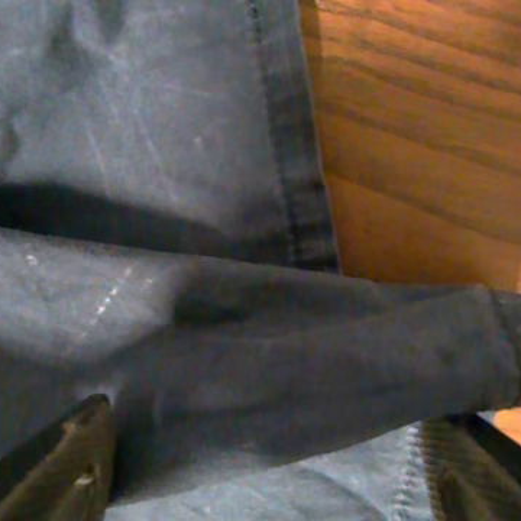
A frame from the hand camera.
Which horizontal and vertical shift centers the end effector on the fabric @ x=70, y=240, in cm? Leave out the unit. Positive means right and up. (-5.1, +2.4)
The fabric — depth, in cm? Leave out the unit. 12.4
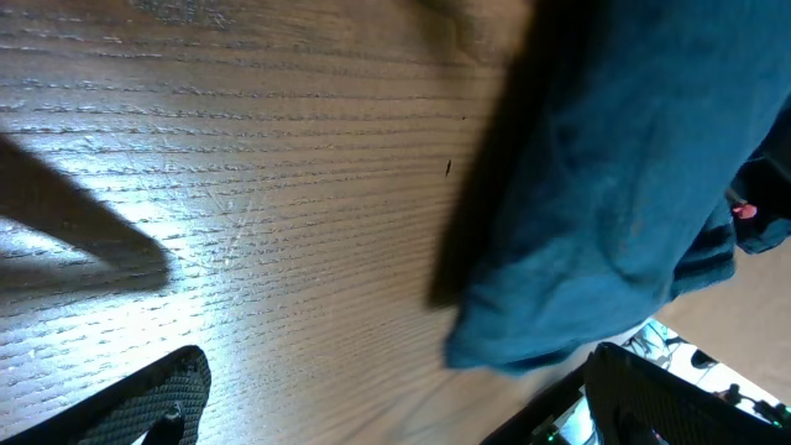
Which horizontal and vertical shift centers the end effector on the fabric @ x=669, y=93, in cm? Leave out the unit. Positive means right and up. (+8.6, +5.4)
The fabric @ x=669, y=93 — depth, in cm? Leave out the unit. 12.5
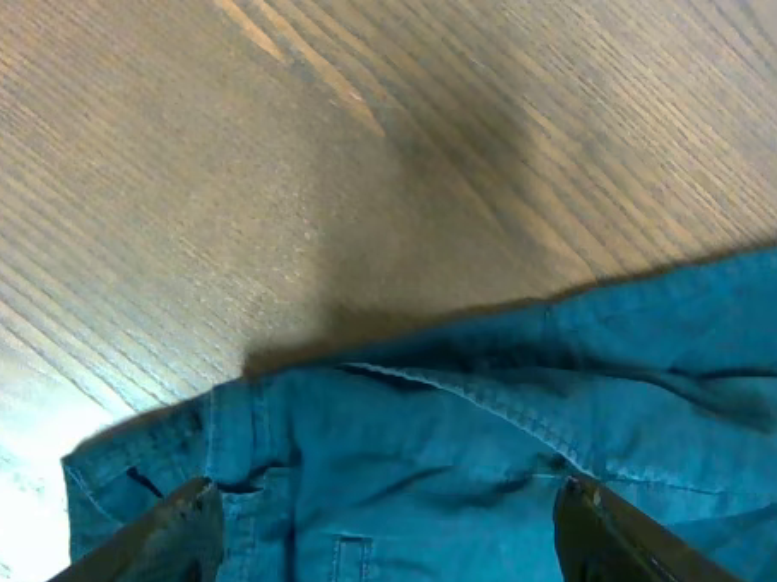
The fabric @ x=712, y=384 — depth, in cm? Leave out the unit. 30.3
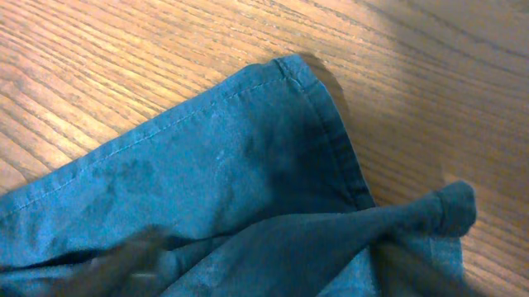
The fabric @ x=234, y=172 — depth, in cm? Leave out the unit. 16.3
